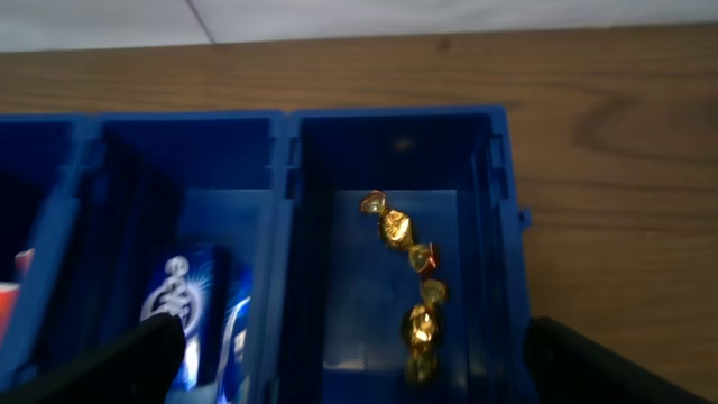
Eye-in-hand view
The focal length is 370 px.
Should the blue tray seen at [250, 181] go down or up in the frame in order to reach the gold candy seen at [420, 321]?
down
To reach the gold candy seen at [420, 321], which way would the blue tray seen at [250, 181] need to slide across the image, right or left?
right
What displacement of the blue candy pack seen at [183, 278], in camera-frame left/right, up/down and forward/back, would make it coincide with the blue tray seen at [250, 181]? Measure in centimeters.
right 3.0, up 5.7, forward 2.8
Compared to the gold-wrapped candy seen at [395, 222], does the blue candy pack lie to the left or the right in this wrist-camera image?
left
Is the gold candy seen at [420, 321] wider than 5cm in width?
nope
Starting from the gold-wrapped candy seen at [395, 222], which way in the image do you go to reach the gold candy seen at [420, 321]: up or down?
down
